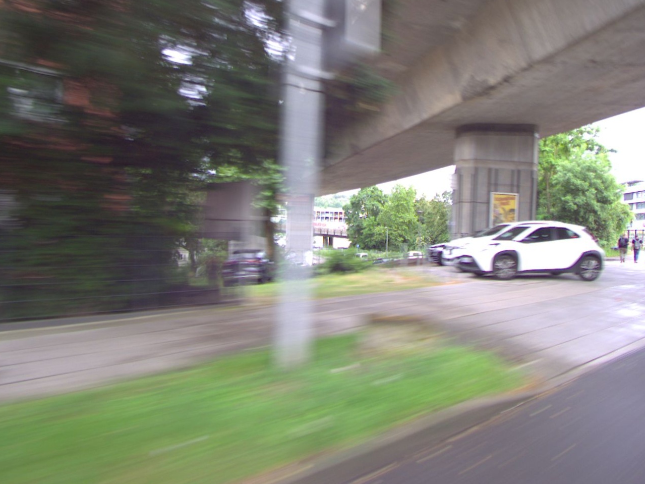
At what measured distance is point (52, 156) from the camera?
629cm

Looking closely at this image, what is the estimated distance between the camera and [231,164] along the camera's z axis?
324 inches

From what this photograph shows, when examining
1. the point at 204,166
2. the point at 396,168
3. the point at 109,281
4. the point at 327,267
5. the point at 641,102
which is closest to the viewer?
the point at 109,281

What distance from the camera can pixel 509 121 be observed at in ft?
78.2

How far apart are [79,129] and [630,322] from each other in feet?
27.5

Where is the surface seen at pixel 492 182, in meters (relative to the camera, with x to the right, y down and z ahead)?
(8.07, -2.70, 23.76)

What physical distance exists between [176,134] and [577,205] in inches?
1608

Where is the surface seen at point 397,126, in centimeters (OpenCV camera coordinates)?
(390, -579, 2609)

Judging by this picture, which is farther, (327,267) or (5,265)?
(327,267)

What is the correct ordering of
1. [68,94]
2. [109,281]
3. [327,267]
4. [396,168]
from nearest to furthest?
[68,94], [109,281], [327,267], [396,168]

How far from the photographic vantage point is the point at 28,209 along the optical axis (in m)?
6.36

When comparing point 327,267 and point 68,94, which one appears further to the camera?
point 327,267

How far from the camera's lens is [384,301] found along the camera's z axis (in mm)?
8638

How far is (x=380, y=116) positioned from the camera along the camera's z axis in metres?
7.27

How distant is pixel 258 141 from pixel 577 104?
640 inches

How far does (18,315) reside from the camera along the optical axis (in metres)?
6.65

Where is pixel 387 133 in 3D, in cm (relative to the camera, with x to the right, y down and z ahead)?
(357, -577, 2760)

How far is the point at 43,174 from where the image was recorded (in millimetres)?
6288

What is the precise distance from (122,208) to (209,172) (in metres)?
1.33

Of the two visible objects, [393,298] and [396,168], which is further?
[396,168]

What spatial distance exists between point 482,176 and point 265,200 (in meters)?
10.5

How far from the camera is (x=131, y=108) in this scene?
652 cm

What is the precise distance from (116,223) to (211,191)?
5.04ft
